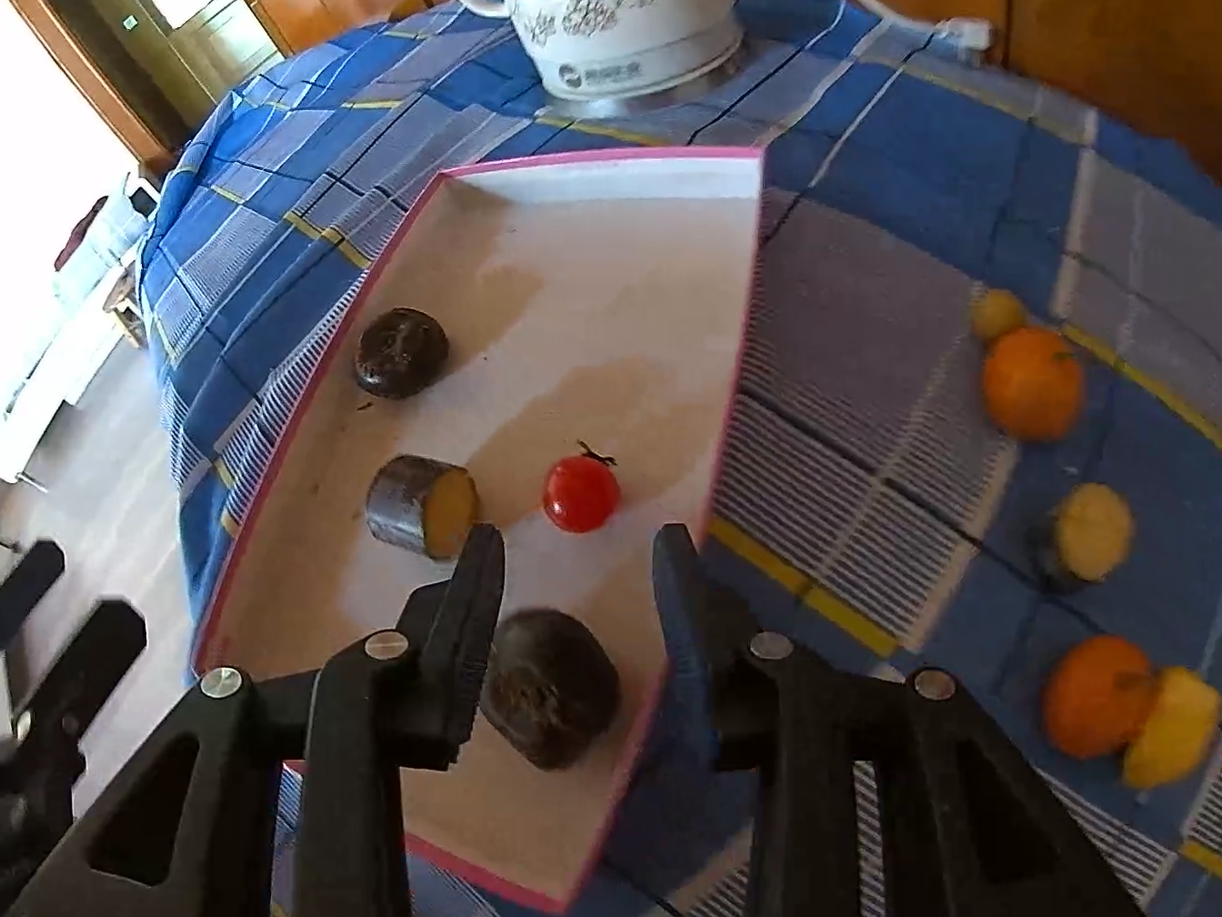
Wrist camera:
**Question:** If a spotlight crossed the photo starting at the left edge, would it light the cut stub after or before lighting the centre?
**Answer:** Before

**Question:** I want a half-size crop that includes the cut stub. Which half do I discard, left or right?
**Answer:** Right

